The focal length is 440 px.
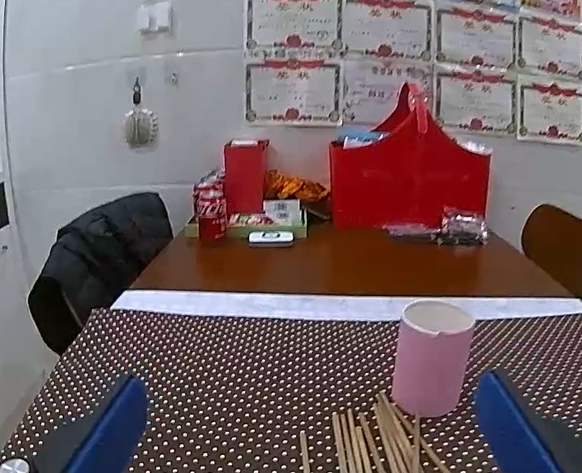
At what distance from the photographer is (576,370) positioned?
48.9 cm

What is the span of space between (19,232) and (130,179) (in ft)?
1.61

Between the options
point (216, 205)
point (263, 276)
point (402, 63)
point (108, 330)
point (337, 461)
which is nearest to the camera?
point (337, 461)

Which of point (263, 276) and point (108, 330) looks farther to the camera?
point (263, 276)

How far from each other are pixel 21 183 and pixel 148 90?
556mm

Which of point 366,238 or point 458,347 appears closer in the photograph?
point 458,347

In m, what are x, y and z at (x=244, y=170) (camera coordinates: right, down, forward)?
(-0.120, -0.169, 1.134)

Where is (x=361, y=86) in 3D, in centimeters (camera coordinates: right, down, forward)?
(19.7, -42.6, 119.7)

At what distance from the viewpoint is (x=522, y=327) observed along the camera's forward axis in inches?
23.95

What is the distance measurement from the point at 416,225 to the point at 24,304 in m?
1.34

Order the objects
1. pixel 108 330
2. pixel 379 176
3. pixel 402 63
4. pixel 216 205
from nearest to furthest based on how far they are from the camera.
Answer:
pixel 108 330, pixel 216 205, pixel 379 176, pixel 402 63

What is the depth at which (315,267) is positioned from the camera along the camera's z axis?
0.85m

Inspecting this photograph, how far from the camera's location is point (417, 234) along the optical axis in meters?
1.04

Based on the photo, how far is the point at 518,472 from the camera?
0.260ft

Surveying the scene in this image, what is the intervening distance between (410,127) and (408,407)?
748mm

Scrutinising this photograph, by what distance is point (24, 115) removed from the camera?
1231mm

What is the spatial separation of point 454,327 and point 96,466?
1.466 feet

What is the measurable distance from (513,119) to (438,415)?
42.58 inches

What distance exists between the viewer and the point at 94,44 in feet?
3.83

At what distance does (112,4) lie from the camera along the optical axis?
3.700ft

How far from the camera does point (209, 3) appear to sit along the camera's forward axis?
1131 millimetres

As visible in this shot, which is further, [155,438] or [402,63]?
[402,63]

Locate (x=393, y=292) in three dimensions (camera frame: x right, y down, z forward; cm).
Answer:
(17.7, 9.6, 74.6)
